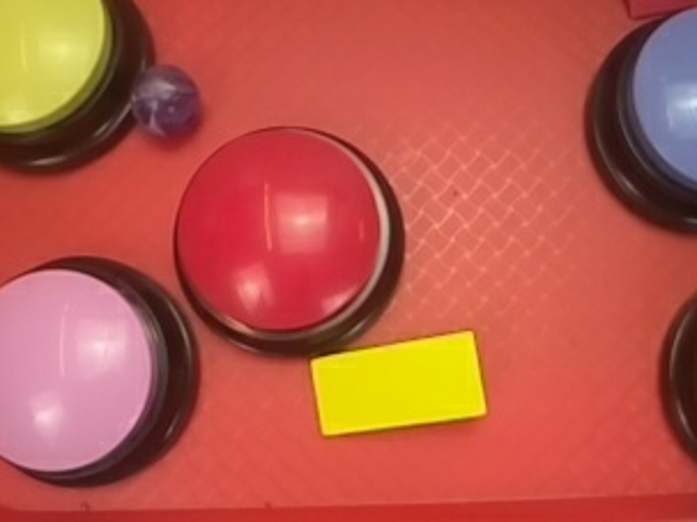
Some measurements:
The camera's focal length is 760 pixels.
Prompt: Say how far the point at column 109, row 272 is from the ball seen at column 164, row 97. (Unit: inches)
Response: 2.7 inches.

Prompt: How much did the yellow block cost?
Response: I can't tell its price from a photo.

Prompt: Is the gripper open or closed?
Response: No gripper is visible

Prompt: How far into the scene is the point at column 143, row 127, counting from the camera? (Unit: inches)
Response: 12.4 inches.

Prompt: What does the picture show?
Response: Several round, colored buttons with black bases sit on a red textured surface, along with a yellow rectangular block and a small purple marbled ball.

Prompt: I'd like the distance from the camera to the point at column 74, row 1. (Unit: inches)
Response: 11.3 inches.

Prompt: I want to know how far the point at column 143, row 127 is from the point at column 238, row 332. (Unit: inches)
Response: 3.8 inches.

